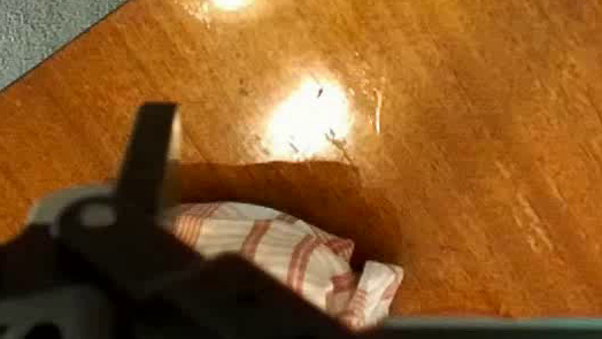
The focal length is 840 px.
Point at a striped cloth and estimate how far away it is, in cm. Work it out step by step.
Position in the image: (295, 249)
Edge pixels: (190, 204), (390, 303)
Apparent size = sqrt((390 - 190)**2 + (303 - 204)**2) = 223 px
Actual size ~ 12.9 cm
Depth = focal length * actual size / apparent size = 840 * 12.9 / 223 = 48.6 cm
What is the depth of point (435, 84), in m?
0.466
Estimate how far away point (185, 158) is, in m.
0.516
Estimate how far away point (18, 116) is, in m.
0.536
